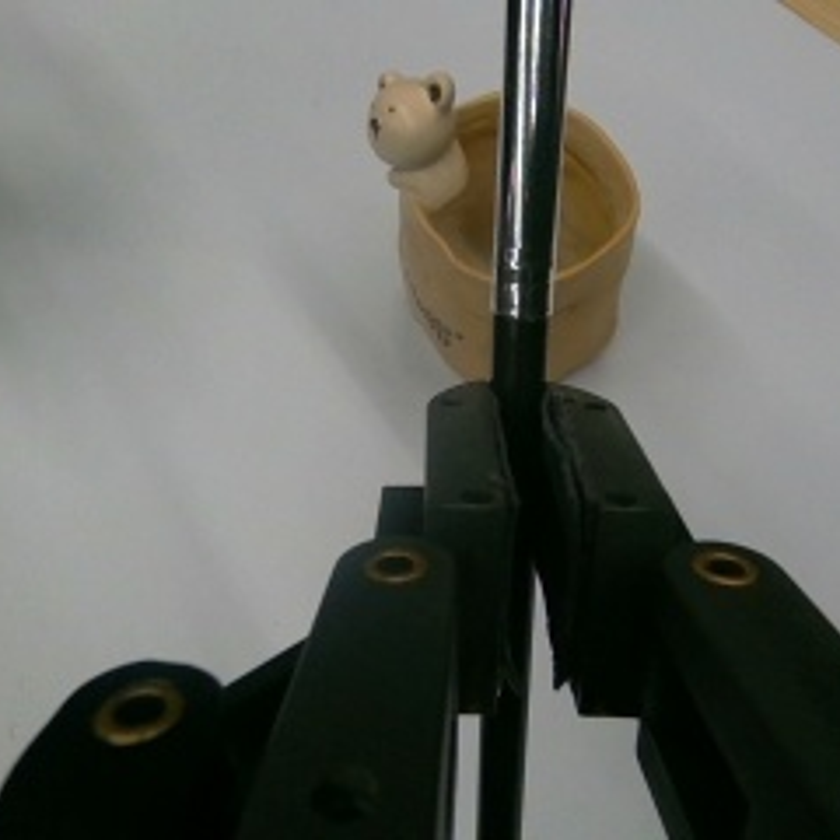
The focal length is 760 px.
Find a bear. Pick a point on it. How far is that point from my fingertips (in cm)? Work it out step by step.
Where the fingertips would meet: at (510, 464), depth ≈ 11.2 cm
Bear: at (411, 113), depth ≈ 21.4 cm
Forward = object depth - fingertip depth = 21.4 - 11.2 = 10.2 cm
Right of the fingertips ≈ -2.0 cm
Down from the fingertips ≈ -9.3 cm
Total distance = √(forward² + right² + down²) = √(10.2² + (-2.0)² + (-9.3)²) = 13.9 cm
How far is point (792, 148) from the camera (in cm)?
32.7
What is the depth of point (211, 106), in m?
0.36
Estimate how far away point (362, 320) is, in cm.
30.5
